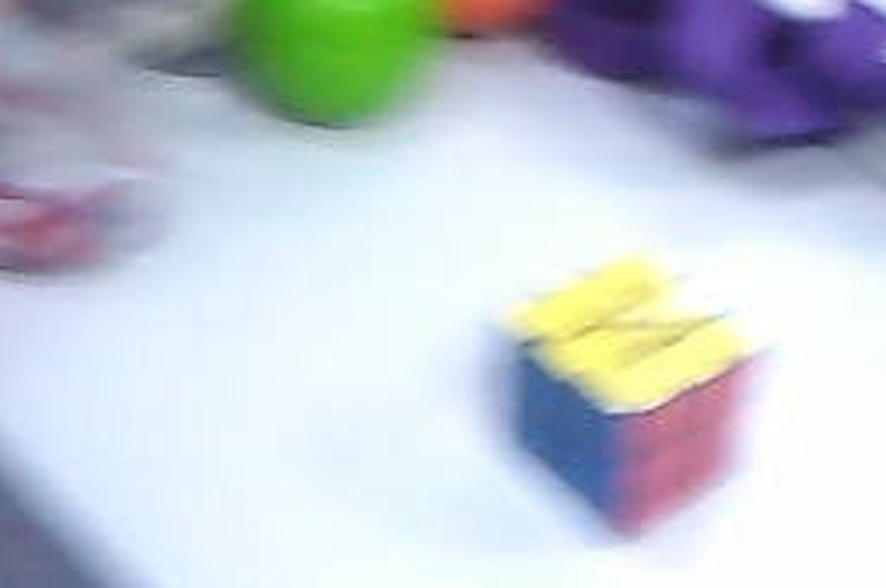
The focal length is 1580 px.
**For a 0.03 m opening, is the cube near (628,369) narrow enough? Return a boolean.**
False

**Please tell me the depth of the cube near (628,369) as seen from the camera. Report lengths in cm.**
Approx. 46.5 cm

